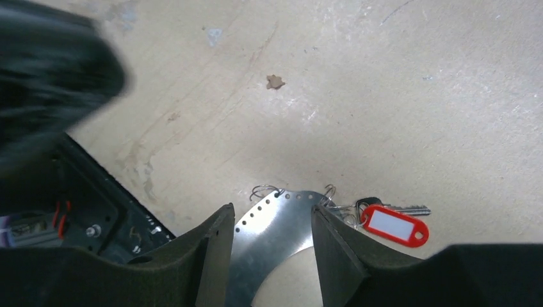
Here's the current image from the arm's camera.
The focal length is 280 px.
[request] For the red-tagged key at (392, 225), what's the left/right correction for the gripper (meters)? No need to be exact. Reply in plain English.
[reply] The left-right offset of the red-tagged key at (392, 225) with respect to the end effector is 0.09 m to the right.
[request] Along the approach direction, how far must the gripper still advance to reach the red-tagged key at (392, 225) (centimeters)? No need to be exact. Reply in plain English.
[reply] Looking down the gripper's axis, the fingertips are behind the red-tagged key at (392, 225) by 3 cm.
